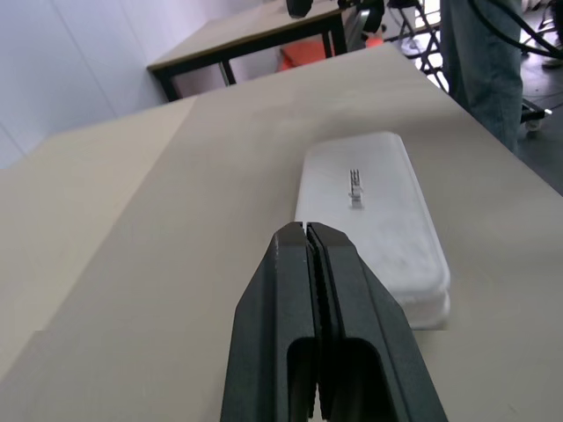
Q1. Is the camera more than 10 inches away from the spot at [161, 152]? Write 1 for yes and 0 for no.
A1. 1

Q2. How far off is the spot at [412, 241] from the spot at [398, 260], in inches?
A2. ~0.7 inches

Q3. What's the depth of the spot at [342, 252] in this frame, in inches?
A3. It's roughly 2.9 inches from the lens.

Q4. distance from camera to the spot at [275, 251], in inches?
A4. I'd estimate 3.0 inches.

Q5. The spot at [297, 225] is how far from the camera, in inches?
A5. Around 3.6 inches.

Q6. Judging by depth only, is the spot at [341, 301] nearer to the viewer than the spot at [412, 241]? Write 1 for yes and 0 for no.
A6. 1

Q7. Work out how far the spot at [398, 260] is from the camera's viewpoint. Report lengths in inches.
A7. 7.3 inches.

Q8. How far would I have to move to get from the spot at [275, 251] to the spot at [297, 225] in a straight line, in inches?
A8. Just about 0.7 inches.

